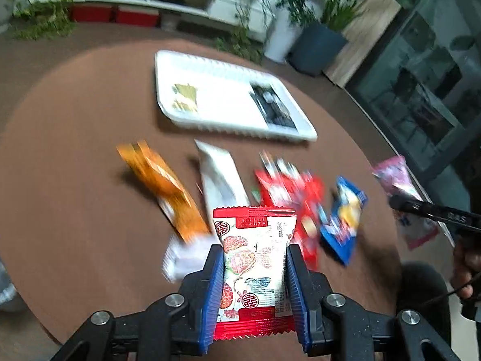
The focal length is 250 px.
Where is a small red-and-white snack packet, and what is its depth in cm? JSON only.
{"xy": [253, 273], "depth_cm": 11.1}
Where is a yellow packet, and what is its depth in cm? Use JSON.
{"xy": [184, 98], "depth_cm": 37.7}
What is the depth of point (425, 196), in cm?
224.3
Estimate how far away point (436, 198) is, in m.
2.24
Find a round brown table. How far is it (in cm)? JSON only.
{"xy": [67, 180], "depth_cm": 22.0}
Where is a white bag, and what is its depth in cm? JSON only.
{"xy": [222, 176], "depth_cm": 26.9}
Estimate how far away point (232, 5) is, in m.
1.68
